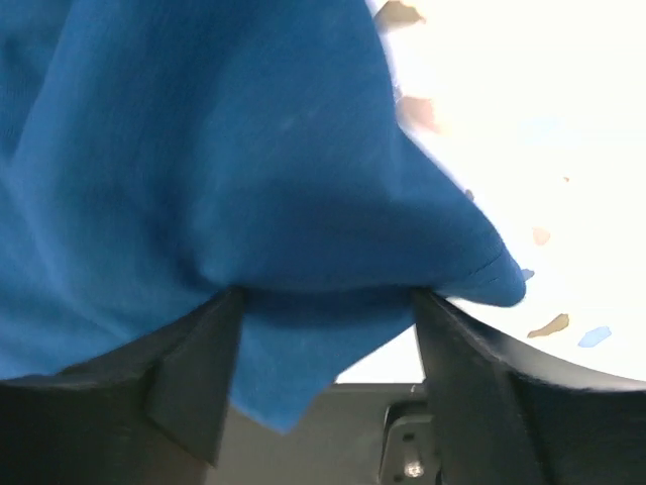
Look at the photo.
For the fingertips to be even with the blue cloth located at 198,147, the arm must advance 0.8 centimeters.
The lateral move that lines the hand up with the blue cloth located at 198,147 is 3.5 centimeters left.
